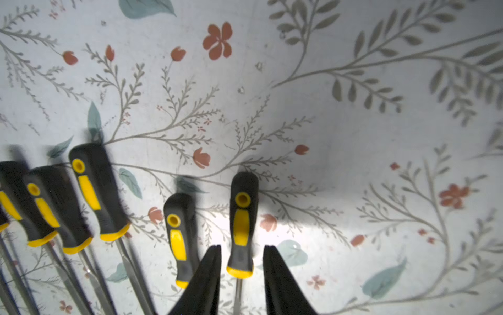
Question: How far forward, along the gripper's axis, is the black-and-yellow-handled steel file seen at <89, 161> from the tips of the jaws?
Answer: 32 millimeters

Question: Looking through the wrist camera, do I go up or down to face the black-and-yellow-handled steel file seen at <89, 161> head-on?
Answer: Up

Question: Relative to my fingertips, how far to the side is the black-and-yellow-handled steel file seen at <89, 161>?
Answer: Left: 95 millimeters

